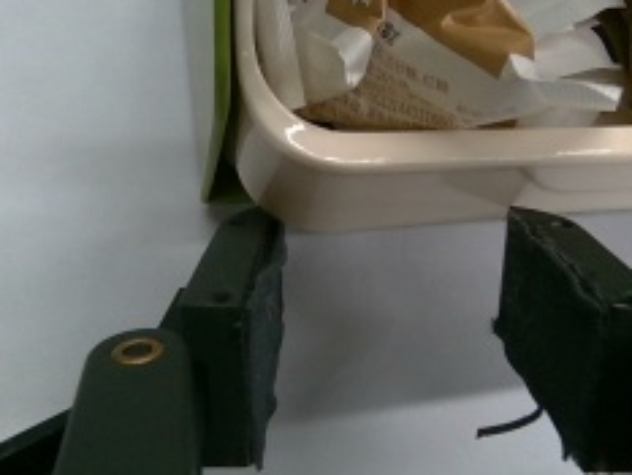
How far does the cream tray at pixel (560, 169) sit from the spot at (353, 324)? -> About 0.061 metres
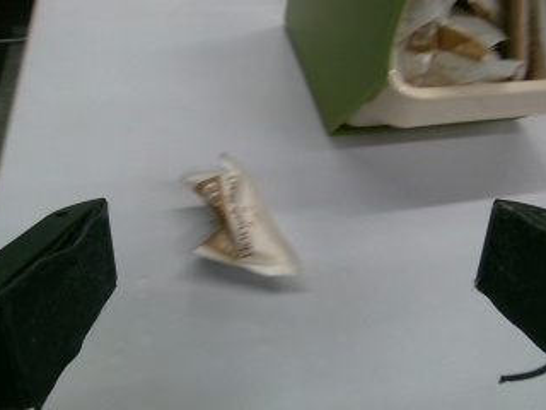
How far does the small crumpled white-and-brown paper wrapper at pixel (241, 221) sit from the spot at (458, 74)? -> About 0.110 metres
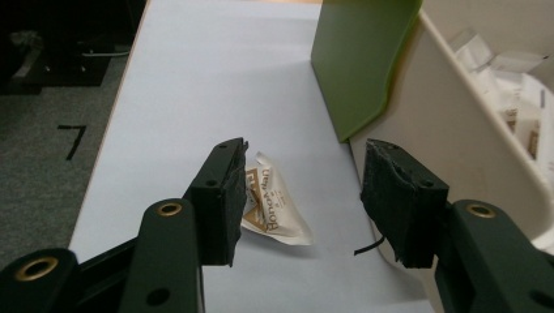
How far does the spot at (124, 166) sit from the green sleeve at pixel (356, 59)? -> About 0.178 metres
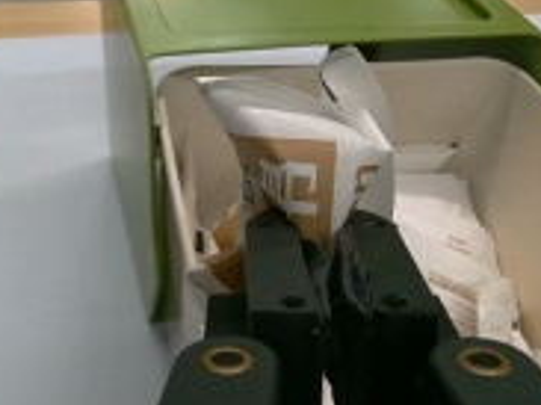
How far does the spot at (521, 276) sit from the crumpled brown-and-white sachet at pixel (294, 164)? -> About 0.158 metres
